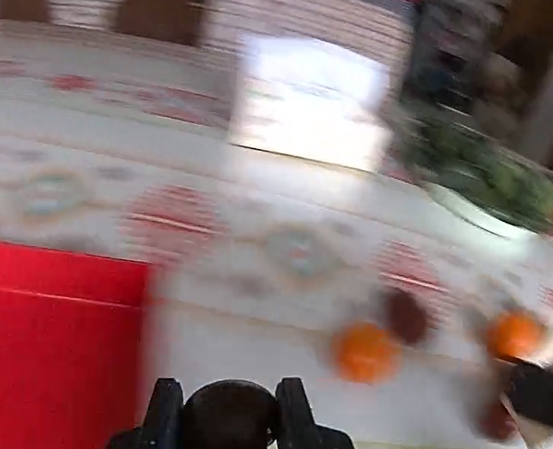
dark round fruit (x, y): (227, 434)
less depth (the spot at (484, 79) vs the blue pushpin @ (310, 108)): blue pushpin not found
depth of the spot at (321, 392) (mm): 235
